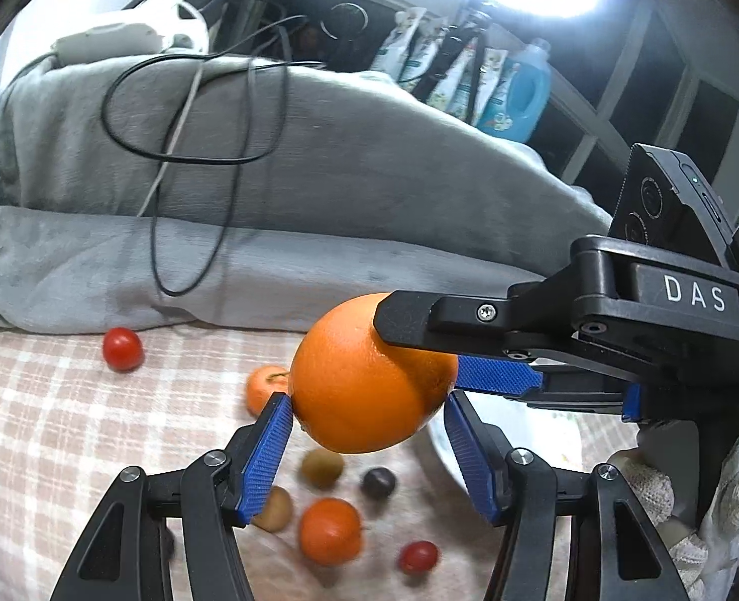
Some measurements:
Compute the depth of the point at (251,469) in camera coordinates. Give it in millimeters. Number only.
68
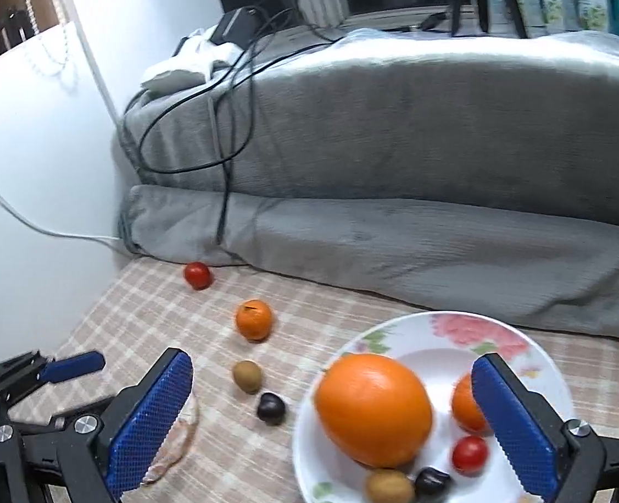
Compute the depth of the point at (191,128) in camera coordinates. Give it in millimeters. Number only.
370
